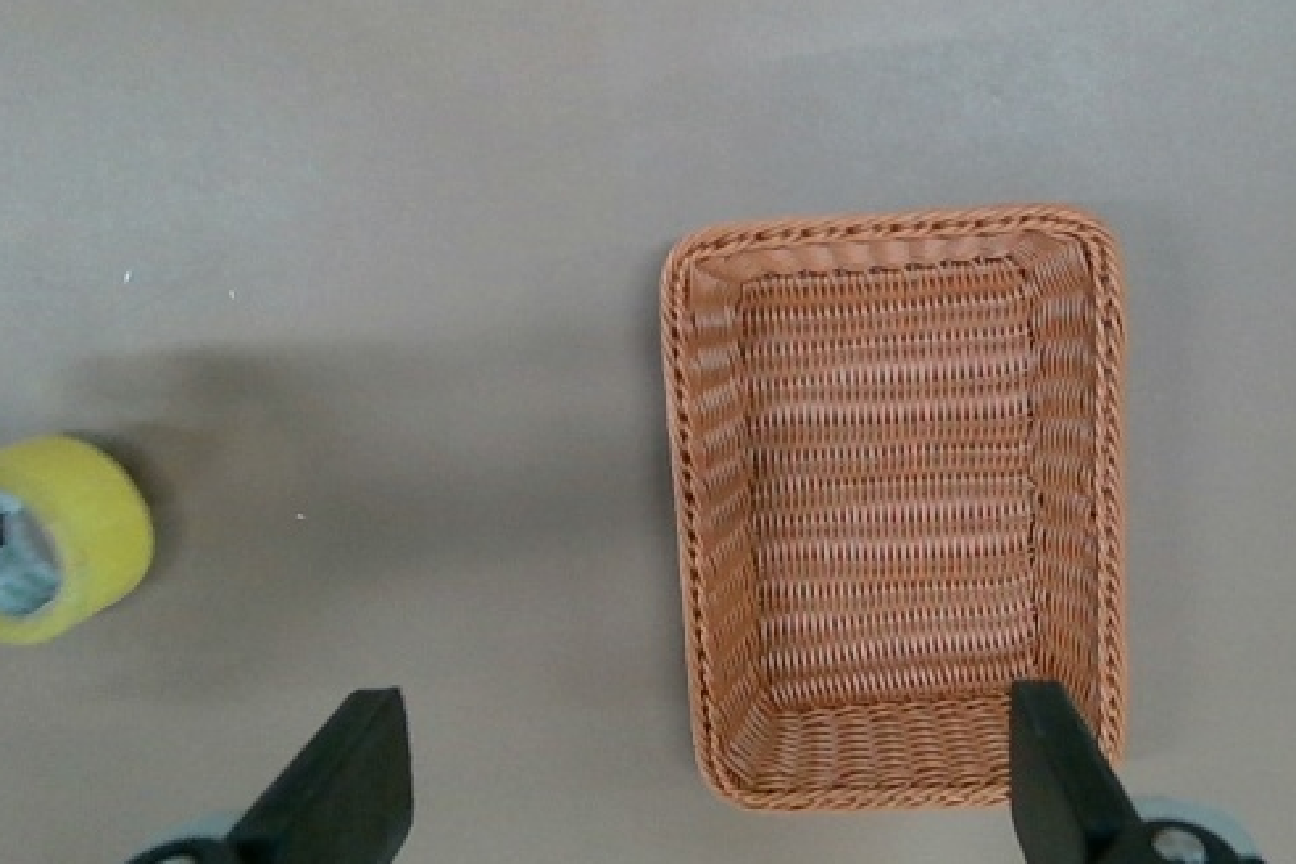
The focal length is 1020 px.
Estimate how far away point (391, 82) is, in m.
0.60
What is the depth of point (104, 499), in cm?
59.5
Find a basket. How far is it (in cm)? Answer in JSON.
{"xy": [894, 219], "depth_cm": 55.9}
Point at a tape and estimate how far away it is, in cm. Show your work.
Position in the image: (48, 533)
Edges: (11, 447), (70, 624)
Size in the image = sqrt((70 - 11)^2 + (624 - 447)^2) = 187 px
Real size ≈ 10.9 cm
Depth = focal length * real size / size in the image = 1020 * 10.9 / 187 = 59.5 cm
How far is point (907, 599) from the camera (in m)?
0.62
